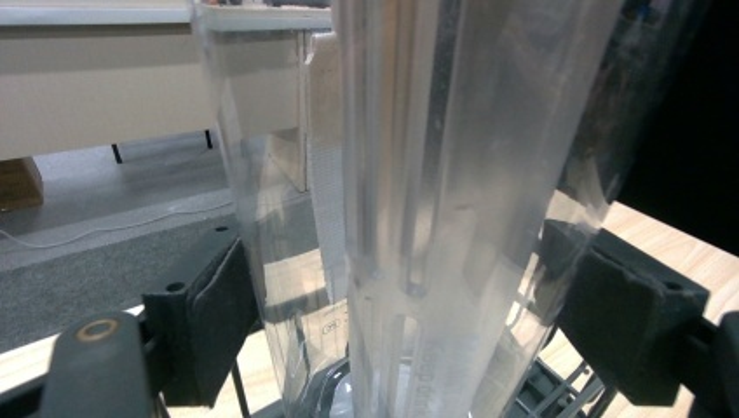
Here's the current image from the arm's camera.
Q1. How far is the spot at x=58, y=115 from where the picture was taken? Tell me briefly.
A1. It's 3.7 feet away.

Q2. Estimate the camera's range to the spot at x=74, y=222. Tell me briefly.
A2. It's 4.5 feet away.

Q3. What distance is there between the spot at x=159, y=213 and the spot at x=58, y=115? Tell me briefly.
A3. I get 1.5 feet.

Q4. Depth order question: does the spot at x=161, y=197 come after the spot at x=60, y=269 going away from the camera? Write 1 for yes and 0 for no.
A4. 1

